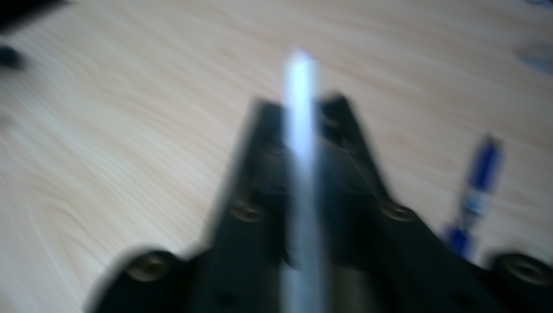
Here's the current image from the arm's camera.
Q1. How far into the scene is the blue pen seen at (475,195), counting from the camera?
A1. 19.3 centimetres from the camera.

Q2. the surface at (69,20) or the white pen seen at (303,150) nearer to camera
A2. The white pen seen at (303,150) is closer to the camera.

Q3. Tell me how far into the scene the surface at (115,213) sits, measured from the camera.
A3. It's about 22.0 centimetres away.

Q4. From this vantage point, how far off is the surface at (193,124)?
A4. Its depth is about 26.1 centimetres.

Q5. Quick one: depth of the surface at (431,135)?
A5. Depth: 23.5 centimetres.

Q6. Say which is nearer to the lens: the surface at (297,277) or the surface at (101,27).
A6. The surface at (297,277) is closer.

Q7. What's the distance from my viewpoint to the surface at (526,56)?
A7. Its depth is about 27.4 centimetres.

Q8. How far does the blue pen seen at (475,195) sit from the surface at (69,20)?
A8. Just about 50.0 centimetres.

